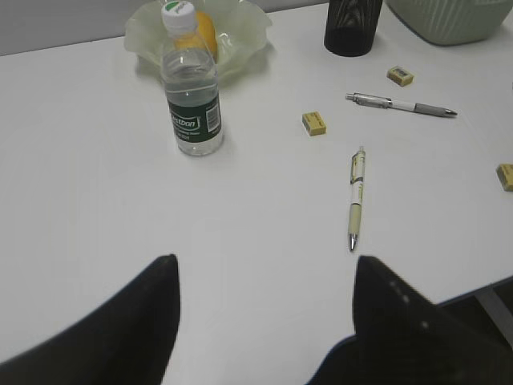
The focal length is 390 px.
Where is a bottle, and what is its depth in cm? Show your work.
Location: (189, 71)
Opposite edges: (164, 84), (217, 71)
Apparent size = sqrt((217 - 164)**2 + (84 - 71)**2) = 55 px
True size ~ 5.7 cm
Distance = focal length * true size / apparent size = 390 * 5.7 / 55 = 40.4 cm
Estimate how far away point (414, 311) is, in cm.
8.5
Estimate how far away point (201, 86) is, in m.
0.41
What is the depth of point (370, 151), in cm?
48.2
